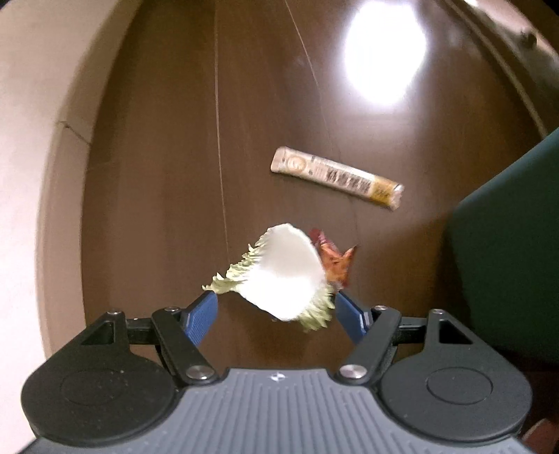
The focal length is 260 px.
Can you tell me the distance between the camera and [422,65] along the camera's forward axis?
10.00 inches

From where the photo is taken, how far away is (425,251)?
23.4 cm

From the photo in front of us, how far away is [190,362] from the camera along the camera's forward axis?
2.43 inches

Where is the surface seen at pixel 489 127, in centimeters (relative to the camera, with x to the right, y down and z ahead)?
(27.1, -13.5, 24.3)

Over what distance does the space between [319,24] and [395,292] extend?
341 mm

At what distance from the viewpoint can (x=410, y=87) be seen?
0.823 feet

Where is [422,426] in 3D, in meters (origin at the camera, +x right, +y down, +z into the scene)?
(0.029, 0.040, 0.036)

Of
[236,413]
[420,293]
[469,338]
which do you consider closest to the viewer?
[236,413]

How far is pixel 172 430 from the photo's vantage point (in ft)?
0.124

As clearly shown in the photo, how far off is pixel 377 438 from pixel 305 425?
15 mm

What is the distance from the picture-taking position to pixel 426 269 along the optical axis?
231mm

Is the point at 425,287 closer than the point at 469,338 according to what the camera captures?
No

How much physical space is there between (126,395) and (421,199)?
271mm

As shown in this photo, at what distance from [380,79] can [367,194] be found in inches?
5.74

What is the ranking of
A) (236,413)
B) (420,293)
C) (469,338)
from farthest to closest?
1. (420,293)
2. (469,338)
3. (236,413)

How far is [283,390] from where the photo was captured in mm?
53

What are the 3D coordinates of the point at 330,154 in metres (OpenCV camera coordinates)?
(0.047, -0.074, 0.247)

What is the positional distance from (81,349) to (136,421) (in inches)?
1.44

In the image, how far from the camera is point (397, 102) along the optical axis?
250 millimetres

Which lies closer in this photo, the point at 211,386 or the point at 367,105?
the point at 211,386

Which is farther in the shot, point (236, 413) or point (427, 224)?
point (427, 224)

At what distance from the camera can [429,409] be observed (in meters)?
0.041

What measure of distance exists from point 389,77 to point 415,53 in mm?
73
